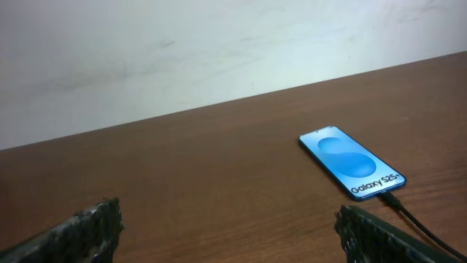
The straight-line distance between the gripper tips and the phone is 28.8 centimetres.
